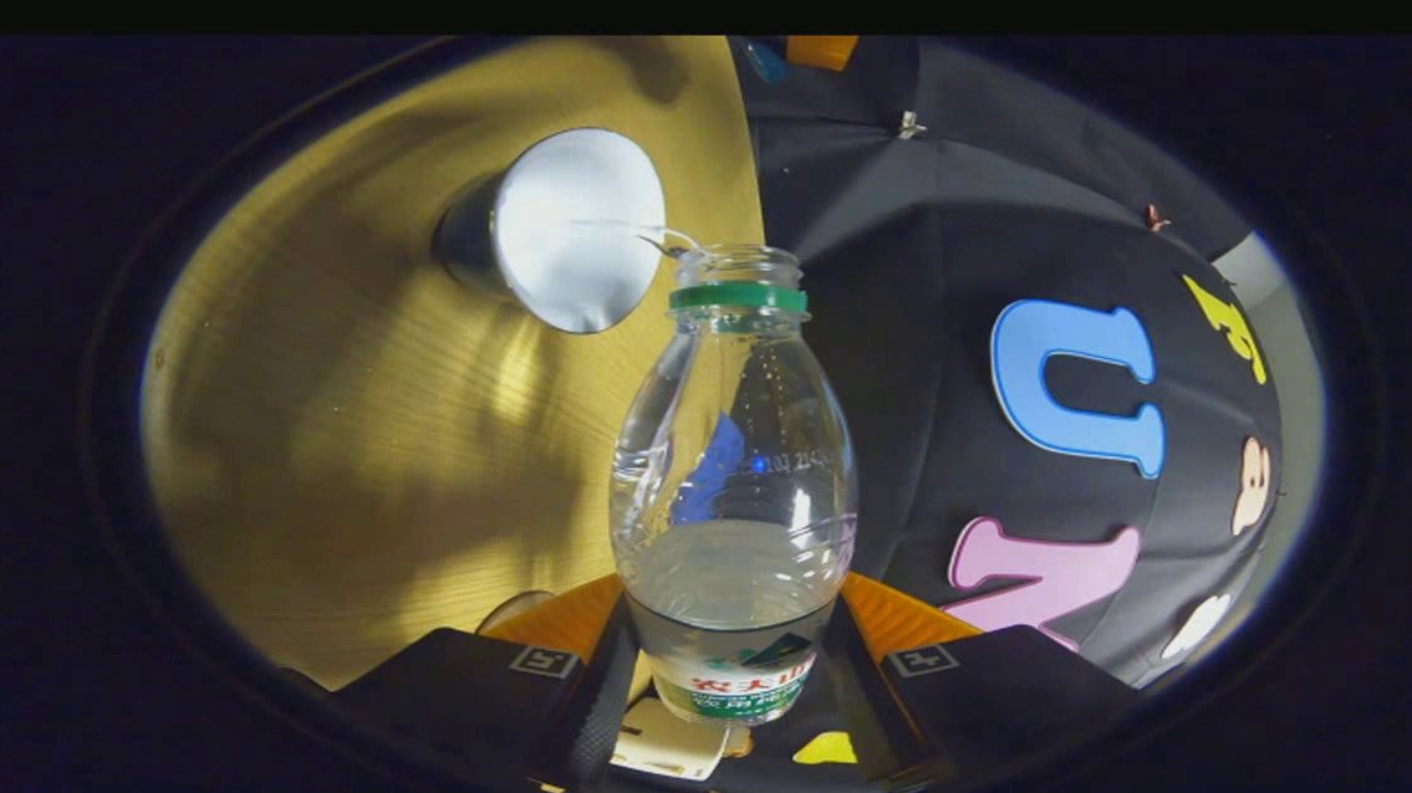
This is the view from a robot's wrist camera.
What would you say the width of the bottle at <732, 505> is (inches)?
2.4 inches
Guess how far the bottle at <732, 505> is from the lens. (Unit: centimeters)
9.1 centimeters
